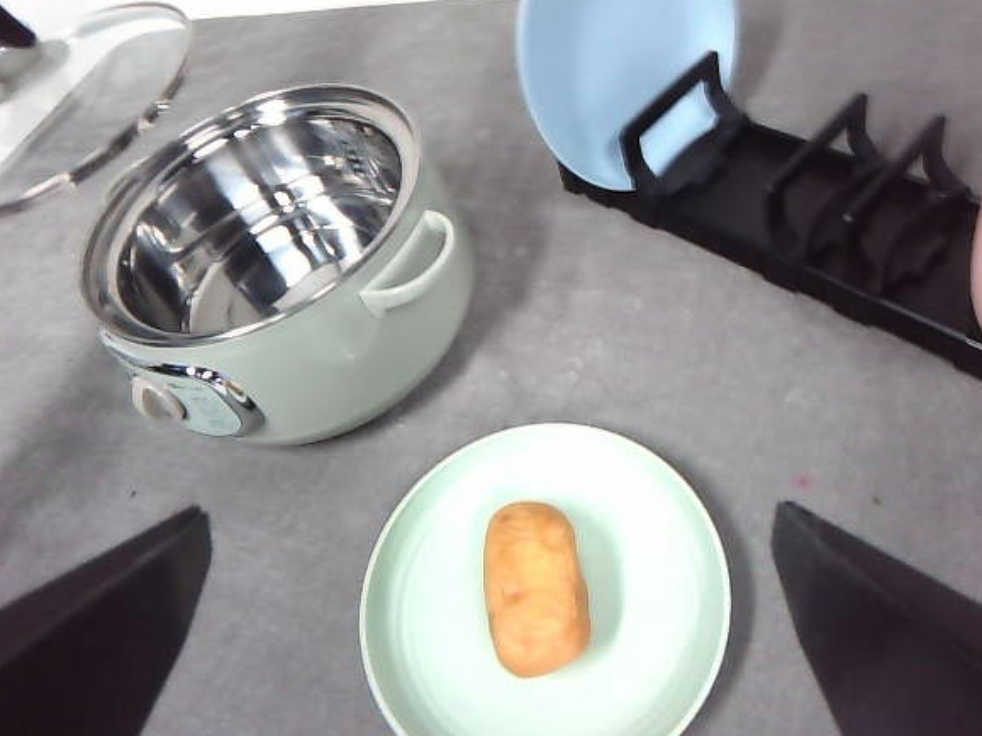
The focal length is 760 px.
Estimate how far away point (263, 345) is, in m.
0.436
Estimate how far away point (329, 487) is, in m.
0.516
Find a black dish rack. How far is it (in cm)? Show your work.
Pixel: (855, 233)
Edges: (785, 287), (866, 110)
Size in pixels = sqrt((866 - 785)^2 + (287 - 110)^2) = 195 px
Physical size: about 12.8 cm
Depth = focal length * physical size / size in pixels = 760 * 12.8 / 195 = 49.9 cm
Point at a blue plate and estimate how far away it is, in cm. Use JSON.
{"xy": [618, 16], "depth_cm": 56.1}
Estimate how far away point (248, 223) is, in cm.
57.8
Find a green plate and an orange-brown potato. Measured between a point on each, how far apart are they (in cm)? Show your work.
Green plate: pixel (636, 687), depth: about 38.6 cm
Orange-brown potato: pixel (535, 585), depth: about 38.3 cm
Difference in the image plane: about 7.3 cm
Depth difference = 38.6 - 38.3 = 0.3 cm
Total distance = sqrt(difference in the image plane^2 + depth difference^2) = sqrt(7.3^2 + 0.3^2) = 7.3 cm
